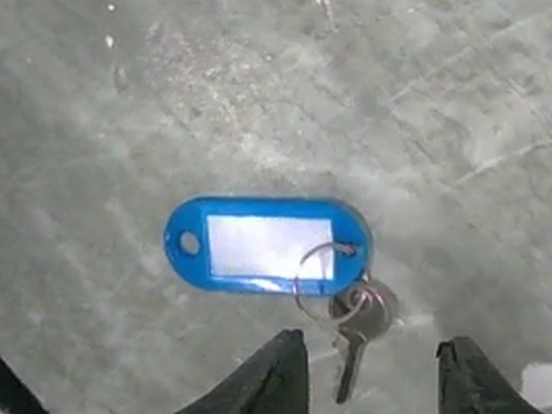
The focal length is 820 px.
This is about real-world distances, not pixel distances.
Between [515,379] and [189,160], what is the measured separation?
0.299 ft

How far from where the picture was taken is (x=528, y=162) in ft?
0.56

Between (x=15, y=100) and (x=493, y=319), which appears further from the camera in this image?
(x=15, y=100)

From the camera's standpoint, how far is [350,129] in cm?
18.0

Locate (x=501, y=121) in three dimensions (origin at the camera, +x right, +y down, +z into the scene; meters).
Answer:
(0.048, -0.018, 0.169)

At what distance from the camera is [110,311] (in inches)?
8.32

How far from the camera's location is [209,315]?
0.20 metres

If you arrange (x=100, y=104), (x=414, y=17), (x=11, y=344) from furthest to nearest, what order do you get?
(x=11, y=344) → (x=100, y=104) → (x=414, y=17)

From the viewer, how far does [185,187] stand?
197 millimetres

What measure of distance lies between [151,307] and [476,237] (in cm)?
8.3

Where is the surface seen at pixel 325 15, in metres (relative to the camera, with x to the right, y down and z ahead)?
(0.011, -0.041, 0.176)

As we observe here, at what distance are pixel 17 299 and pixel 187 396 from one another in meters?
0.05

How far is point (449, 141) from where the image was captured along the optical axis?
174mm

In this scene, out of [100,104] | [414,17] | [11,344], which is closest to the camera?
[414,17]

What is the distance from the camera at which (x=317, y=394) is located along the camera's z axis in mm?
199

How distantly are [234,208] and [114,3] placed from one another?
0.05m

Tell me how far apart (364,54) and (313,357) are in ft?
0.24

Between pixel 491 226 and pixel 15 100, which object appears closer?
pixel 491 226

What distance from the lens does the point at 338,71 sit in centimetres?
17.8

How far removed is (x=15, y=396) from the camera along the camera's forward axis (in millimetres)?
228

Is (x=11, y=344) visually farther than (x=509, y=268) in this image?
Yes

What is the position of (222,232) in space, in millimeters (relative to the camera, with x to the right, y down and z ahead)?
(-12, 6, 194)
